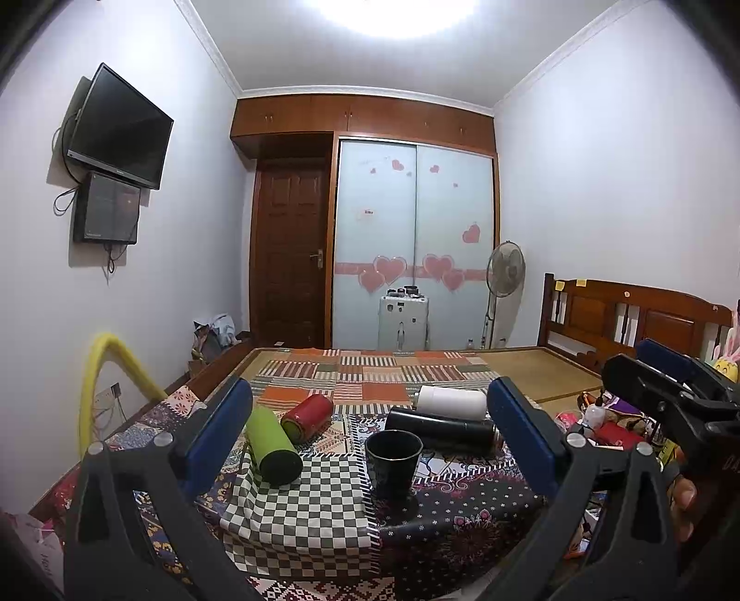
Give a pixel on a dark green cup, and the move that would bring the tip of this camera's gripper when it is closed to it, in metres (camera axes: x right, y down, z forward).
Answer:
(393, 463), offset (0.028, 0.160, 0.163)

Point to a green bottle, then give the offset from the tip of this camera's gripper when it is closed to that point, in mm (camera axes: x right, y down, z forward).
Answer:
[271,439], offset (-144, 172, 228)

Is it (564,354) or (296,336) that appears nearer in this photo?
(564,354)

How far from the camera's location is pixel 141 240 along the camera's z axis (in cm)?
115.0

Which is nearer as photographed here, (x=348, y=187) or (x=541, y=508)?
(x=541, y=508)

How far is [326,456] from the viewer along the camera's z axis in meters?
0.42

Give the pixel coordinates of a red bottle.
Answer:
[308,416]

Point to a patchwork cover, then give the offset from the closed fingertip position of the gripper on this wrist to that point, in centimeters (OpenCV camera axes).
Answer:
(370, 370), offset (0.1, 31.4, 120.3)

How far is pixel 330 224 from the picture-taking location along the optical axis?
2318mm

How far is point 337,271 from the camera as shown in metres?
2.41

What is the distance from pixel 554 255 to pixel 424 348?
1.19 m

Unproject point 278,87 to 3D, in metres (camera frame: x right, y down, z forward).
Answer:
(-0.870, -1.985, 2.035)

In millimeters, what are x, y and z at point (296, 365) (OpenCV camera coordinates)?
(-364, 337, 1345)

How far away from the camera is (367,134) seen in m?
2.23

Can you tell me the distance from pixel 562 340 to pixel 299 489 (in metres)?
1.81

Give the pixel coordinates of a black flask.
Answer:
(442, 428)

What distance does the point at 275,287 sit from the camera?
9.672 feet

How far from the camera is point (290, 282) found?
295.2cm

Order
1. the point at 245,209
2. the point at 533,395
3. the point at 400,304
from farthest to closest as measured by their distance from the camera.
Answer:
the point at 245,209
the point at 400,304
the point at 533,395

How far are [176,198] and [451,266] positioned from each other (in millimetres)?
2252

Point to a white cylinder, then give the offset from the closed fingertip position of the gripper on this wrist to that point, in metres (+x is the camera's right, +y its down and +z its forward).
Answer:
(451, 400), offset (0.151, 0.156, 0.359)

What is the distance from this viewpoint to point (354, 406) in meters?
0.97

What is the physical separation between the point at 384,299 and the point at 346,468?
1743 mm
